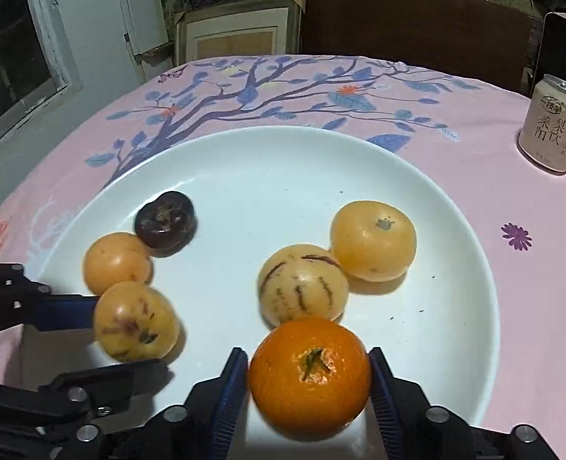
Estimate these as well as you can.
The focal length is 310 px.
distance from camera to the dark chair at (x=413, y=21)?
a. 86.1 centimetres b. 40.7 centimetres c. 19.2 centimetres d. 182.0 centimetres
a. 86.1 centimetres
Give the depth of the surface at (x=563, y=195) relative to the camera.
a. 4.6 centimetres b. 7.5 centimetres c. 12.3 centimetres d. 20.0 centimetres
d. 20.0 centimetres
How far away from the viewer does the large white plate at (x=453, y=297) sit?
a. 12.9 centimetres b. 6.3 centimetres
a. 12.9 centimetres
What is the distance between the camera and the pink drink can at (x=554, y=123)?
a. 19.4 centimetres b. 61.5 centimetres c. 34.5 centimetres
a. 19.4 centimetres
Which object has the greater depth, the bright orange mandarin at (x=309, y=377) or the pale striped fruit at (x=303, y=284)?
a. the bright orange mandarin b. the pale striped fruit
b. the pale striped fruit
